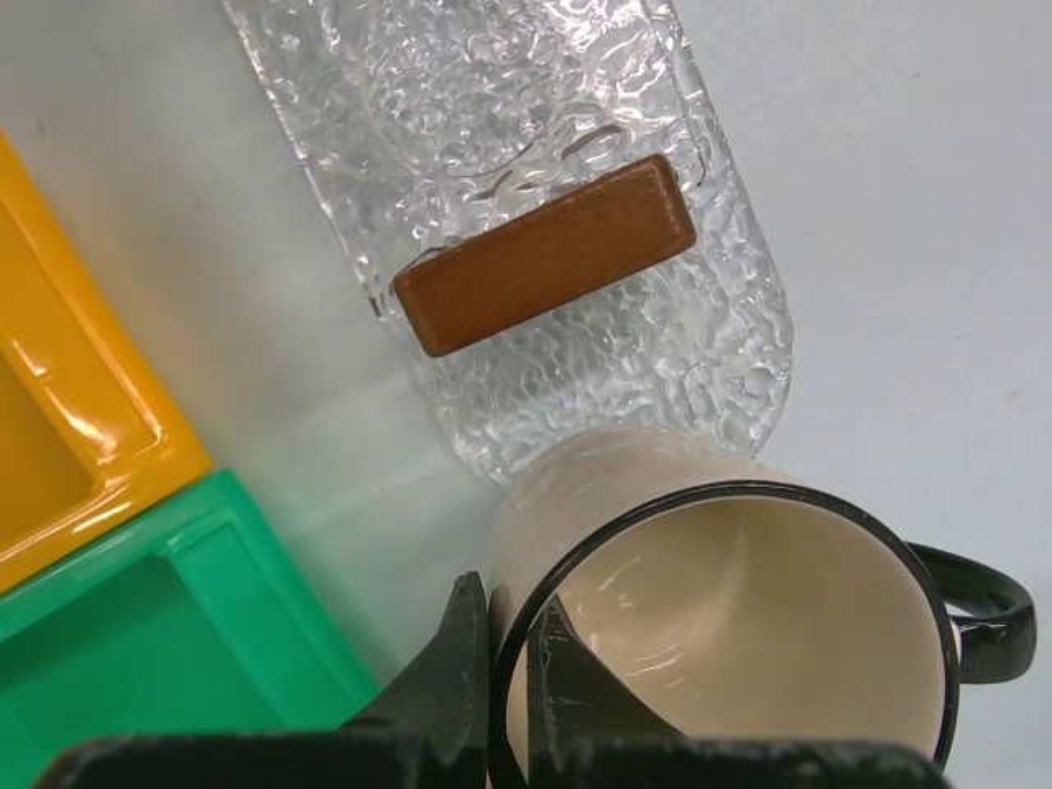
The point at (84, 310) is 4.2 centimeters above the tabletop.
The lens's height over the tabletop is 21.1 centimeters.
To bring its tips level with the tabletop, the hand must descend 8.2 centimeters.
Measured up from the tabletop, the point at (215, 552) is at 5.4 centimeters.
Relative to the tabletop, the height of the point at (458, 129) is 0.0 centimeters.
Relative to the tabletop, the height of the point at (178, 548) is 6.1 centimeters.
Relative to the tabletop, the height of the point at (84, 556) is 7.3 centimeters.
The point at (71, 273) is 3.8 centimeters above the tabletop.
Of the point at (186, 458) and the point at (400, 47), the point at (400, 47) is lower.
